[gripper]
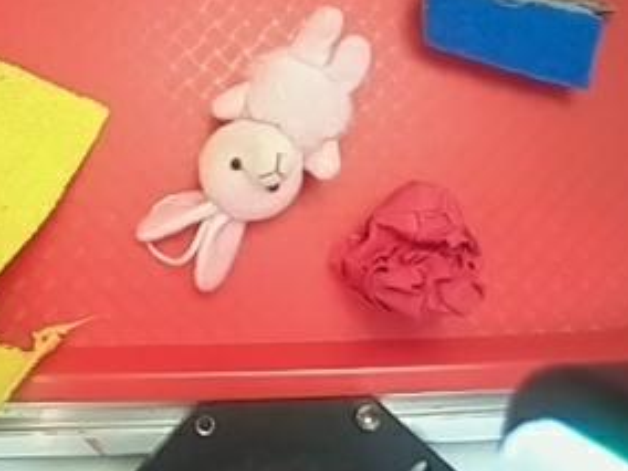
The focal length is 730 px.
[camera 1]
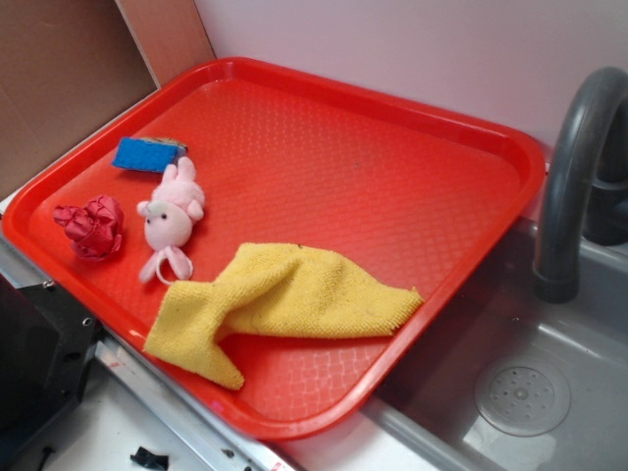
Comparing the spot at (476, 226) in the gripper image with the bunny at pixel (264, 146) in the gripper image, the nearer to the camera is the bunny at pixel (264, 146) in the gripper image.
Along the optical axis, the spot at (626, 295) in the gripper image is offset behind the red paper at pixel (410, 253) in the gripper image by 43 mm.
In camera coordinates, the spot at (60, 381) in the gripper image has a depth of 264 mm.
